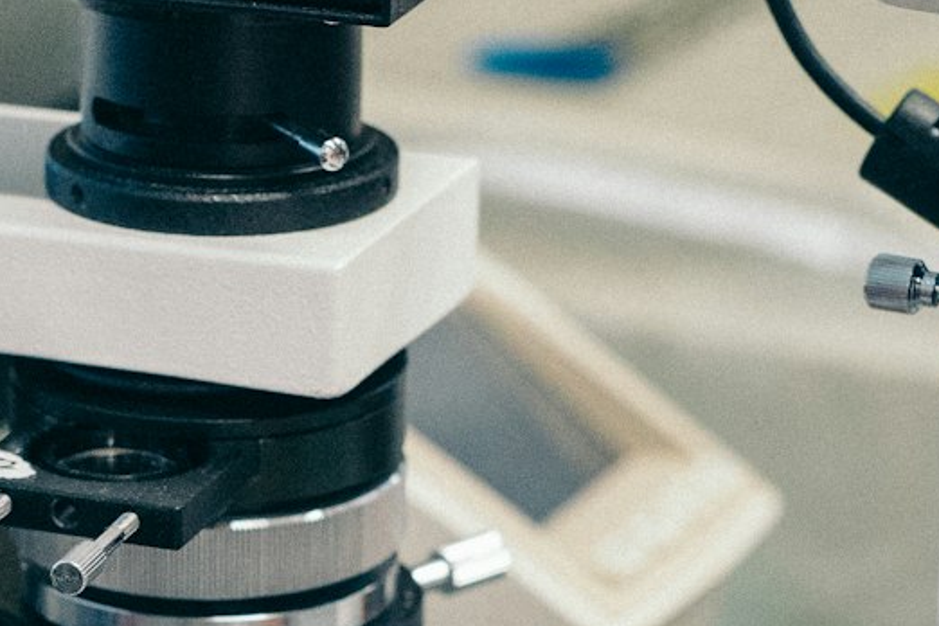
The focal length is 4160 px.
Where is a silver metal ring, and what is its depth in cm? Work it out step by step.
Location: (249, 551)
Edges: (27, 565), (400, 535)
Size in pixels = sqrt((400 - 27)^2 + (565 - 535)^2) = 374 px
Real size: about 6.2 cm
Distance from the camera = focal length * real size / size in pixels = 4160 * 6.2 / 374 = 69.0 cm
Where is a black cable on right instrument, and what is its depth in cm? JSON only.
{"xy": [920, 123], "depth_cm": 69.8}
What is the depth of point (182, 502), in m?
0.665
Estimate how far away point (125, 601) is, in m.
0.695
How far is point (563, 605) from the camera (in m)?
1.054
